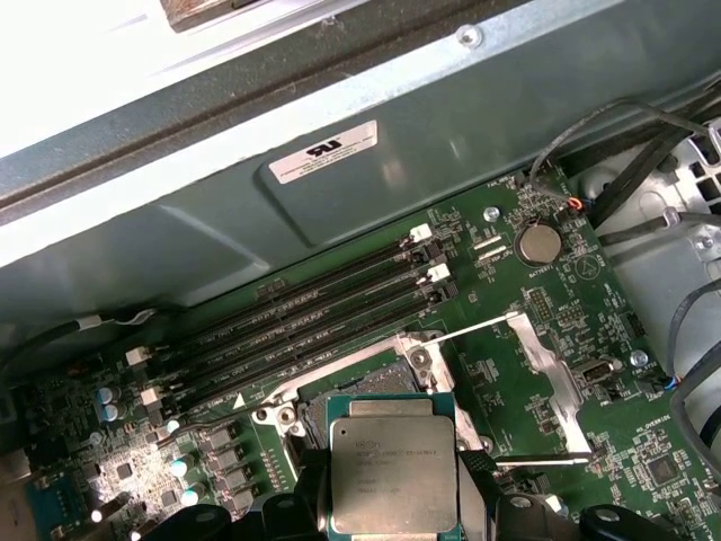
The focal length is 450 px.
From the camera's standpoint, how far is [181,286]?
19.3 centimetres

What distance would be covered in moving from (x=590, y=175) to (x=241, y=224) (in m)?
0.196

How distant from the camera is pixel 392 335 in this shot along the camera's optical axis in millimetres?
222

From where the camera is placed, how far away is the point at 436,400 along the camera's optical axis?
15.2 centimetres

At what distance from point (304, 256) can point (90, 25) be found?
7.81 inches

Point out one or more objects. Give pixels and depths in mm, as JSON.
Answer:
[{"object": "cpu cover", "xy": [560, 378], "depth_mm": 218}]

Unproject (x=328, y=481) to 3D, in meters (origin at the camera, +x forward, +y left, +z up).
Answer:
(0.139, 0.010, -0.064)

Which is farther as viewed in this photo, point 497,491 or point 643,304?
point 643,304

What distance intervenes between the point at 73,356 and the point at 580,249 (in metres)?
0.263

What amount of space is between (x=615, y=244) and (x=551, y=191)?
0.050 metres

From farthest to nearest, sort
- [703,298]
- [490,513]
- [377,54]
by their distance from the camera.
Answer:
1. [703,298]
2. [490,513]
3. [377,54]

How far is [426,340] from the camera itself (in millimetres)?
219

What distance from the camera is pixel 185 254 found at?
15.5 cm

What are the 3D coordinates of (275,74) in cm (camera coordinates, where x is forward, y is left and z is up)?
(8.0, 1.5, 3.6)

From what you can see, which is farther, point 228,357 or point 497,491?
point 228,357

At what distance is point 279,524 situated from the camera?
0.099 m

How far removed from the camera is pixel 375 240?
22.6cm

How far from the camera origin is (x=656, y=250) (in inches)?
9.34
